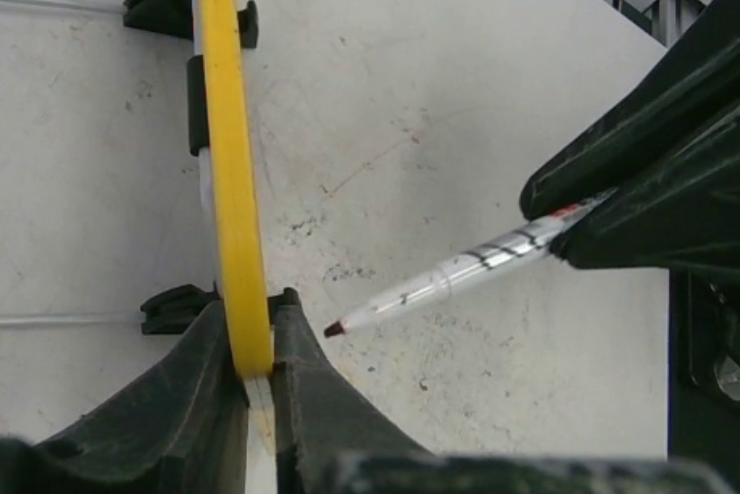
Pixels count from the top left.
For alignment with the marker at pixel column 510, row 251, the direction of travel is right.
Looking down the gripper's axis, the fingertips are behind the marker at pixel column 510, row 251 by 28 millimeters.
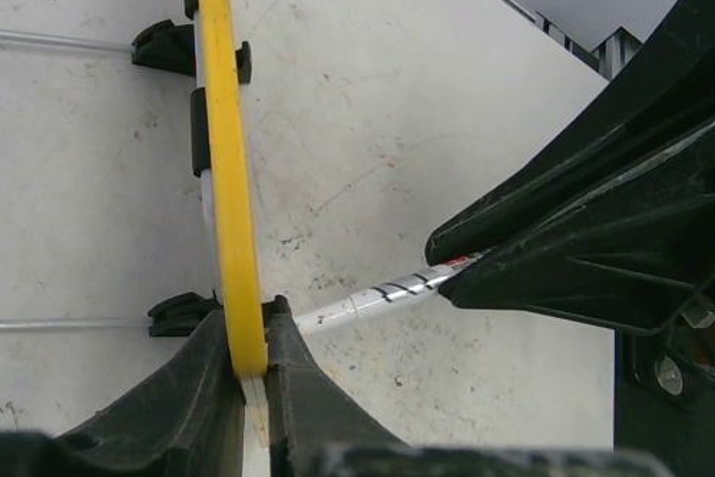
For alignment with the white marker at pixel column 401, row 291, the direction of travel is right.
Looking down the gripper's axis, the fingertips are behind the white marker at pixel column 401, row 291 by 40 millimeters.
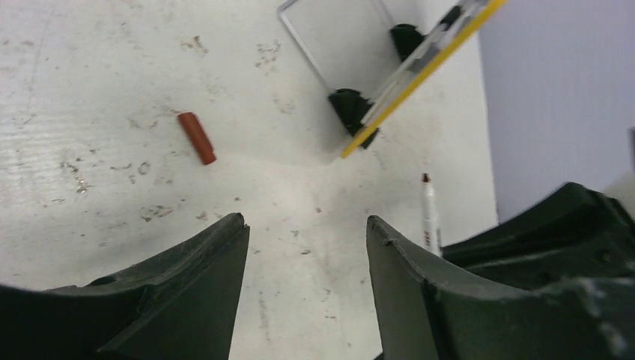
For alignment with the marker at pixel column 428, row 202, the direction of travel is right.
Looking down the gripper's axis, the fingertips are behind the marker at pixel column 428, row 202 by 36 millimeters.
